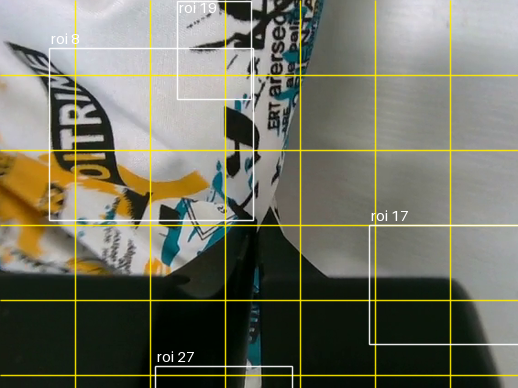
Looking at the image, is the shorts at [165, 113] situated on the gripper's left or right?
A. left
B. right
A
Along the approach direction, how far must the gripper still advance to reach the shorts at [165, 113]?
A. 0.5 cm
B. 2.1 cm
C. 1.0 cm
B
